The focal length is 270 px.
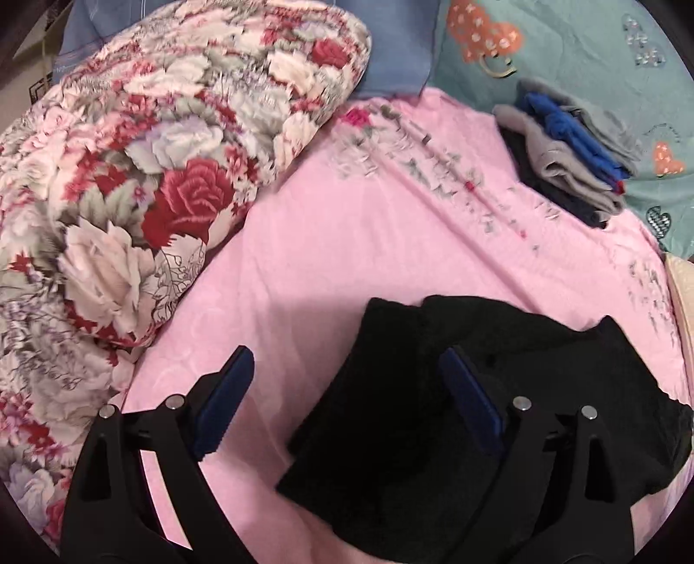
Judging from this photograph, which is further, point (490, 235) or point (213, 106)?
point (490, 235)

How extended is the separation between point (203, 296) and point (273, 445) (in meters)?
0.120

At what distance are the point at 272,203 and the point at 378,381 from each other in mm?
193

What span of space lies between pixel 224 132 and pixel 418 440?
24.9 centimetres

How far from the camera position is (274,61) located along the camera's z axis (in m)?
0.216

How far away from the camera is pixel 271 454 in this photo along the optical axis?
0.431ft

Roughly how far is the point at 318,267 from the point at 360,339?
0.265 ft

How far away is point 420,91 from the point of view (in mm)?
366

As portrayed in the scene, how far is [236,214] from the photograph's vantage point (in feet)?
0.704

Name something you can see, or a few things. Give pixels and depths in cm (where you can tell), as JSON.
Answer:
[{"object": "teal blanket", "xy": [564, 48]}, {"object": "rolled floral quilt", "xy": [143, 182], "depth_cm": 12.5}, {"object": "pink bed sheet", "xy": [330, 260], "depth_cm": 22.3}]

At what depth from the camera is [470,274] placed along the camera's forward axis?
0.236 meters

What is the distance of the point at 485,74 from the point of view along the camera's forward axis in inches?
14.37

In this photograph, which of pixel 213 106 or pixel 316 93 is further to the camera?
pixel 316 93

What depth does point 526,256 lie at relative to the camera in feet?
0.850

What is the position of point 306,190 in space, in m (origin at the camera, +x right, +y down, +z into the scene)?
(-0.043, -0.090, 0.267)

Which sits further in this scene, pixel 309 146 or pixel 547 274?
pixel 309 146

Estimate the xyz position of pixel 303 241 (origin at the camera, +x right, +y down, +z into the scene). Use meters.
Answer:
(-0.038, -0.031, 0.231)

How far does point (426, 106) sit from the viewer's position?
0.389 meters
